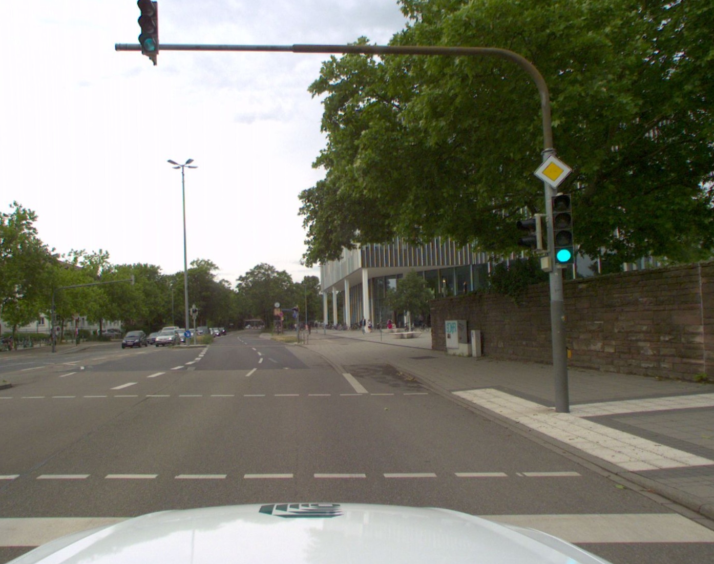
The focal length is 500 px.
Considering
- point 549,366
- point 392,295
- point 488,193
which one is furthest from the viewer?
point 392,295

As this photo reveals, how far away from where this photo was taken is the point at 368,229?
20.3 m

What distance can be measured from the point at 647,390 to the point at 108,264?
68651 millimetres

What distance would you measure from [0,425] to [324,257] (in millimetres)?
12422

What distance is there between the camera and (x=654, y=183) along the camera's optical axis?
20.5 m

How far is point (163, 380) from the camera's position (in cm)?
1344

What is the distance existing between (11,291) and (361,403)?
1485 inches

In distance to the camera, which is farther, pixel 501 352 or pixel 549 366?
pixel 501 352

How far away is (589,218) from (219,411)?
11687 mm

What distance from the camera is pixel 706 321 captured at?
10.3 metres

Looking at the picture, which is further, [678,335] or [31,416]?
[678,335]

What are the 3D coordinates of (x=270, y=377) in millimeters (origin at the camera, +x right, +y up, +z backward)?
(-2612, -2767, -14168)

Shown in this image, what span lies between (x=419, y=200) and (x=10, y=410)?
10.1 metres

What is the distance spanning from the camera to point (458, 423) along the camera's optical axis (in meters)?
7.53

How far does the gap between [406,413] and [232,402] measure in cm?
350

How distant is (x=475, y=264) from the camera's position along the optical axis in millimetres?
66478

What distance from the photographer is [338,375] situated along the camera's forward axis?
14.7 meters

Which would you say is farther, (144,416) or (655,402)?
(655,402)

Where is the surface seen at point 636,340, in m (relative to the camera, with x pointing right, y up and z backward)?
(6.04, -1.31, -11.83)

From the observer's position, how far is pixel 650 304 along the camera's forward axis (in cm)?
1145

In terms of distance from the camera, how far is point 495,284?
652 inches

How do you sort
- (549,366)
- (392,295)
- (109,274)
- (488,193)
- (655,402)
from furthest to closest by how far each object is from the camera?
(109,274) → (392,295) → (549,366) → (488,193) → (655,402)

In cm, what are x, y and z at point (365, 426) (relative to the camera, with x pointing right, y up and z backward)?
(9, -210, -726)
